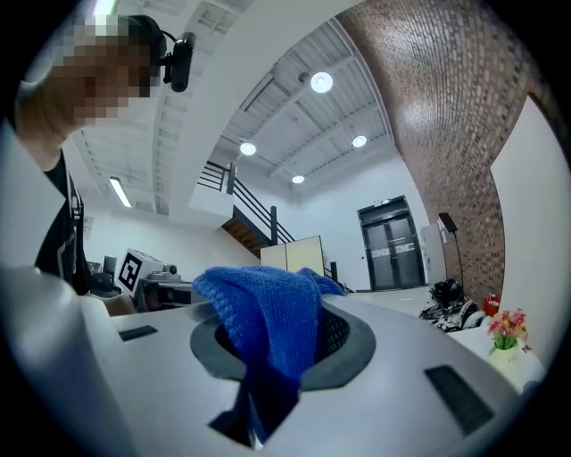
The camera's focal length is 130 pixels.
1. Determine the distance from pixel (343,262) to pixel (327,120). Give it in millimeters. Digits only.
5375
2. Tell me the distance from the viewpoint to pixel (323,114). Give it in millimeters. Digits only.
3813
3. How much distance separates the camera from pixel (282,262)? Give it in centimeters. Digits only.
301.9
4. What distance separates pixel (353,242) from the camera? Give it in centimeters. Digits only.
487.6
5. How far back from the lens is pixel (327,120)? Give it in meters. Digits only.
4.041
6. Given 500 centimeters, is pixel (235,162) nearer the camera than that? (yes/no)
Yes
